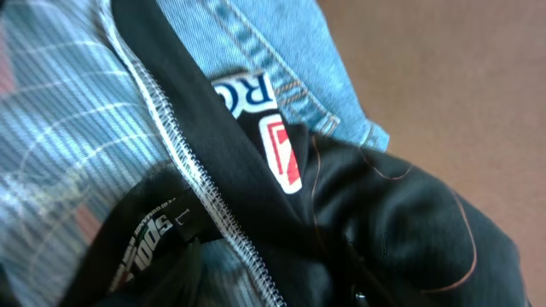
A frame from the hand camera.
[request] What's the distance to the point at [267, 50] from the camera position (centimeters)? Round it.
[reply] I'd estimate 12 cm.
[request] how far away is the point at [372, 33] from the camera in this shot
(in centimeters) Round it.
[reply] 20 cm from the camera.
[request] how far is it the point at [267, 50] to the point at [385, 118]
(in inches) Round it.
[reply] About 6 in.
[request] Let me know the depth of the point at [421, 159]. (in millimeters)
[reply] The depth is 237 mm.
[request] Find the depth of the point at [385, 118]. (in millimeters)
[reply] Around 236 mm.
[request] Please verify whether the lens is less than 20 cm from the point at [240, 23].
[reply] yes
